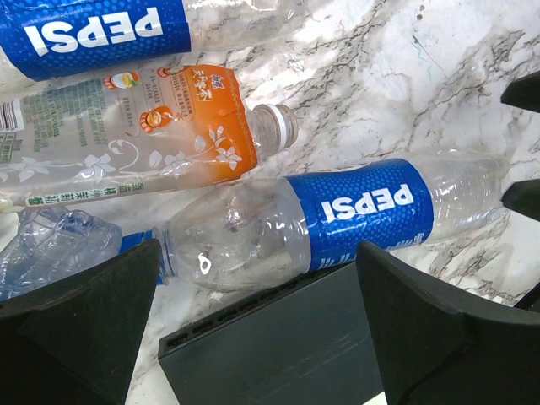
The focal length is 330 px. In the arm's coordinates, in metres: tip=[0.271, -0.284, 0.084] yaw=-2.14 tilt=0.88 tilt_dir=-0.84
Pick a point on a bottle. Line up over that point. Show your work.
Bottle: at (254, 234)
Going straight down, the gripper lands at: (249, 243)
Offset right in the image ≈ 0.003 m
Offset up in the image ≈ 0.004 m
Image right, in the arm's axes = (cos(yaw), sin(yaw)) = (cos(-2.14), sin(-2.14)) = (-0.539, -0.842)
Image up, in the arm's axes = (-sin(yaw), cos(yaw)) = (0.842, -0.539)
Move = offset right × image right + offset up × image up = 0.003 × (-0.539, -0.842) + 0.004 × (0.842, -0.539) = (0.002, -0.005) m
Goal = tip + move = (0.271, -0.284) + (0.002, -0.005) = (0.273, -0.289) m
Length of the move = √(0.002² + (-0.005)²) = 0.005 m
Lined up to begin with (within 0.02 m)? 0.005 < 0.02, so yes
